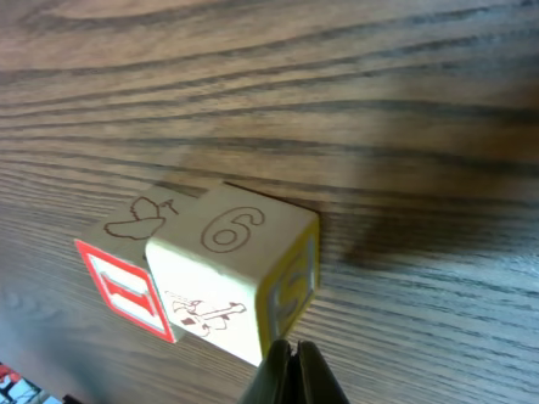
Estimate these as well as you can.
**Question:** What's the grasp width for the pale violin block at (231, 256)?
**Answer:** Roughly 4.3 centimeters

**Question:** What's the z-distance of the pale violin block at (231, 256) from the camera?
**Answer:** Roughly 8.7 centimeters

